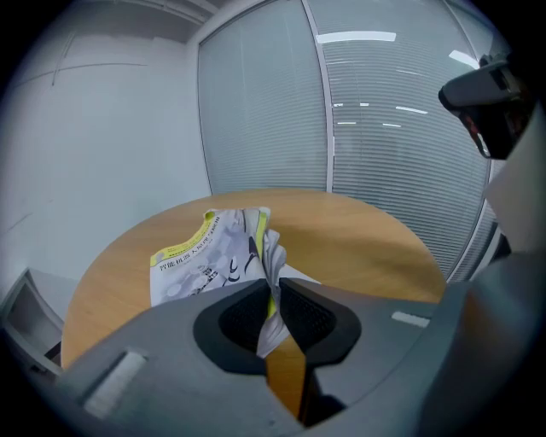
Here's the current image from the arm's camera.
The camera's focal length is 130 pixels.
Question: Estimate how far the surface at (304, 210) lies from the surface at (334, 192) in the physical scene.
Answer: About 39.5cm.

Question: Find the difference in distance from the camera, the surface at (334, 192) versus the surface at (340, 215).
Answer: About 33.0cm.

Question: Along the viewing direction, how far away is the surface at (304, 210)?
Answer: About 40.7cm.

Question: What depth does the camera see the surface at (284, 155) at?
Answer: About 74.1cm.

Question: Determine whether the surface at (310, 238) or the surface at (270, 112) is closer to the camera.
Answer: The surface at (310, 238).

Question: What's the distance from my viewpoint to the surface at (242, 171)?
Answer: About 92.5cm.

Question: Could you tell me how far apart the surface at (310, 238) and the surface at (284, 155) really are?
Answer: About 63.9cm.

